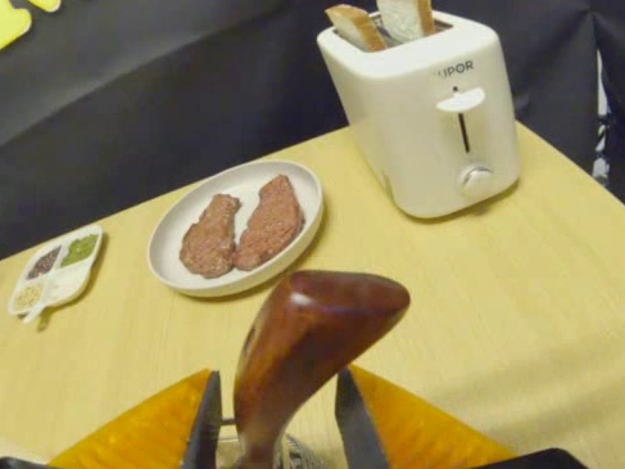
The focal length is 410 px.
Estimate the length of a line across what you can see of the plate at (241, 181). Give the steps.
Actual span ~ 20.7 cm
Edges: (153, 271), (321, 188)
Span in the image = sqrt((321 - 153)**2 + (271 - 188)**2) = 187 px
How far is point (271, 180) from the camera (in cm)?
48.9
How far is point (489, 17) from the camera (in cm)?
56.1
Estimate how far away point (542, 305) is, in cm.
23.2
